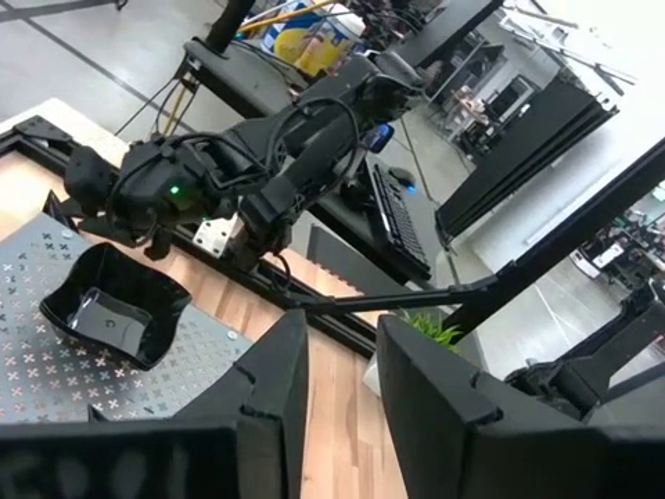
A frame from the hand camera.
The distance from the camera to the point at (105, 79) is 2.643 meters.
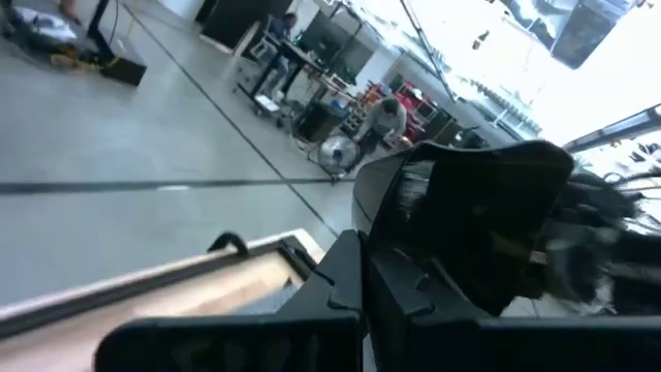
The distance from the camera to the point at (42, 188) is 1.604 meters.
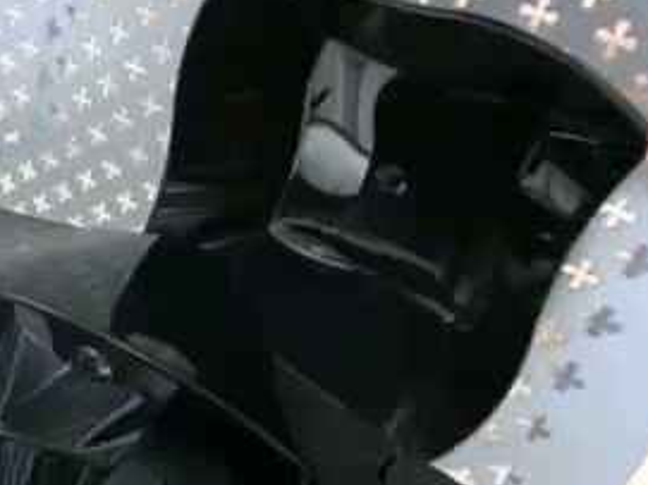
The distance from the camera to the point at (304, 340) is 0.190 meters.
